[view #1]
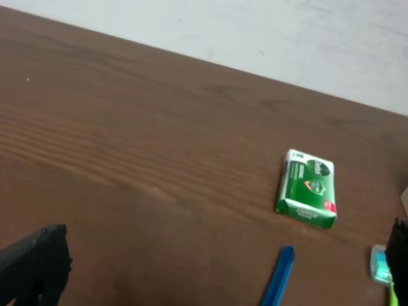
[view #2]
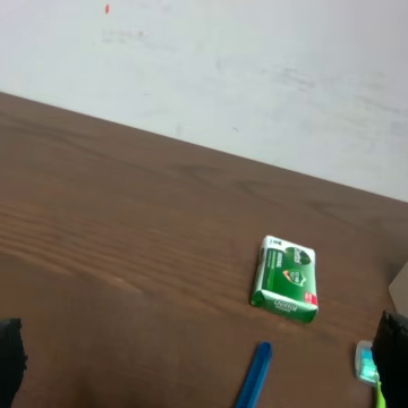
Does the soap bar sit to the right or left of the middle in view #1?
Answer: right
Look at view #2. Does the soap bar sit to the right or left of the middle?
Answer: right
